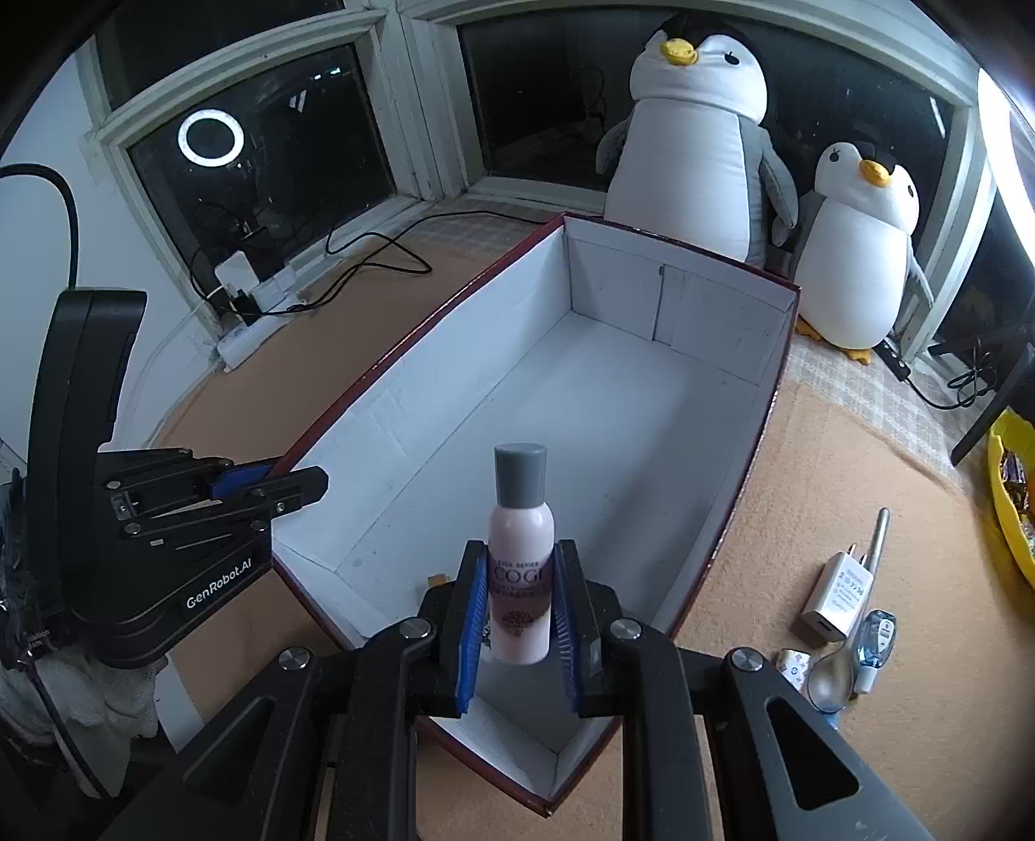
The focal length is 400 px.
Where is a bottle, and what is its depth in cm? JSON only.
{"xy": [521, 550], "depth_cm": 10.9}
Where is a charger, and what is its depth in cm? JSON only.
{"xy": [838, 592], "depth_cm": 17.2}
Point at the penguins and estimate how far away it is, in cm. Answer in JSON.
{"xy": [696, 135], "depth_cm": 23.5}
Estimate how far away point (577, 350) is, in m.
0.325
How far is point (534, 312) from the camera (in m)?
0.309
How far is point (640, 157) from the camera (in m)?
0.288
